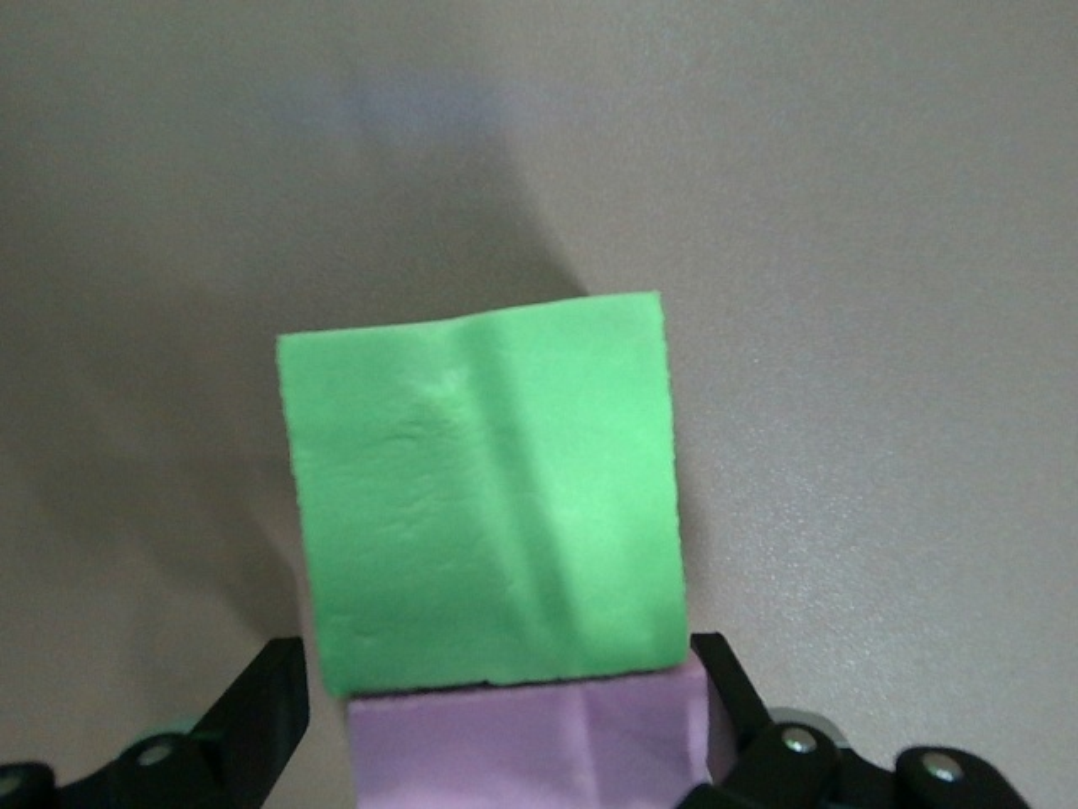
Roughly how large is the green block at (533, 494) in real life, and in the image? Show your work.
True size ≈ 6.0 cm
Opposite edges: (302, 523), (674, 477)
Size in pixels = √((674 - 302)² + (523 - 477)²) = 375 px
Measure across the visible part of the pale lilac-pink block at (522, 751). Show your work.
True size ≈ 6.2 cm
Opposite edges: (353, 774), (706, 727)
Size in pixels = √((706 - 353)² + (774 - 727)²) = 356 px
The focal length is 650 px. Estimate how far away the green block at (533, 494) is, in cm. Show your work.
Depth = focal length · true size / size in pixels = 650 · 6.0 / 375 = 10.4 cm
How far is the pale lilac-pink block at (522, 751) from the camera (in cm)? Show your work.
Depth = focal length · true size / size in pixels = 650 · 6.2 / 356 = 11.3 cm
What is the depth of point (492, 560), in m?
0.106
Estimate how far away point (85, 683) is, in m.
0.174
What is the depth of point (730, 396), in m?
0.160
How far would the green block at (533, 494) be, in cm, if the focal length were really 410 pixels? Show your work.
Depth = focal length · true size / size in pixels = 410 · 6.0 / 375 = 6.6 cm
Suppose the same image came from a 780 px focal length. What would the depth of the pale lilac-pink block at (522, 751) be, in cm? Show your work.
Depth = focal length · true size / size in pixels = 780 · 6.2 / 356 = 13.6 cm
